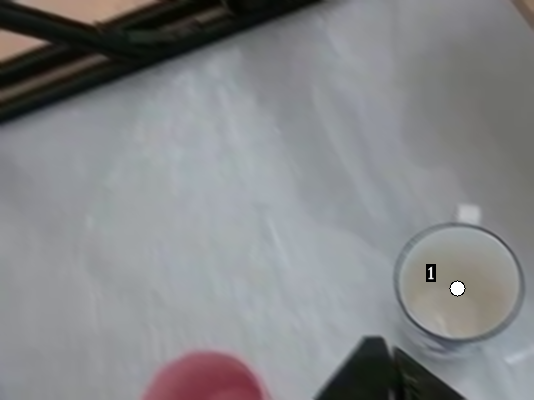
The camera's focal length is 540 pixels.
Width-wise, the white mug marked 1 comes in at 8.5 centimetres.
